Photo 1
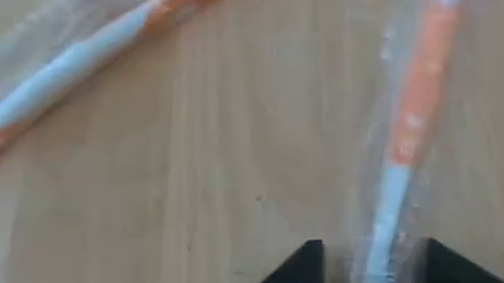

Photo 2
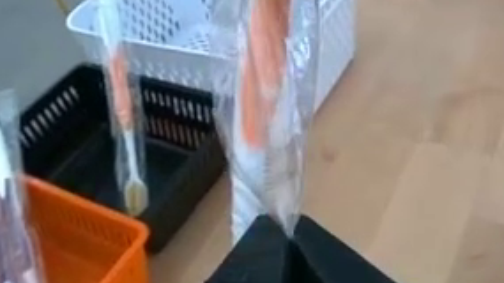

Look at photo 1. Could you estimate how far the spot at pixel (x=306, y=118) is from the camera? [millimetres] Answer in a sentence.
The camera is separated from the spot at pixel (x=306, y=118) by 130 millimetres.

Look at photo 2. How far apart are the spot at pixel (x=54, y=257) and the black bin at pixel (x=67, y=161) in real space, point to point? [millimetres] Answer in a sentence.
The direct distance between the spot at pixel (x=54, y=257) and the black bin at pixel (x=67, y=161) works out to 97 millimetres.

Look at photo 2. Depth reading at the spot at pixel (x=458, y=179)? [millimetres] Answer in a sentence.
Judging by eye, the spot at pixel (x=458, y=179) is 359 millimetres from the camera.

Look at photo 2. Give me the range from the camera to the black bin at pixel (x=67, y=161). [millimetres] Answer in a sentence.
The camera sees the black bin at pixel (x=67, y=161) at a depth of 441 millimetres.

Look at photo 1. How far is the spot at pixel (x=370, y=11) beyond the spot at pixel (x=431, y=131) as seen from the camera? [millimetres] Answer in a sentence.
From the viewpoint, the spot at pixel (x=370, y=11) is farther than the spot at pixel (x=431, y=131) by approximately 22 millimetres.

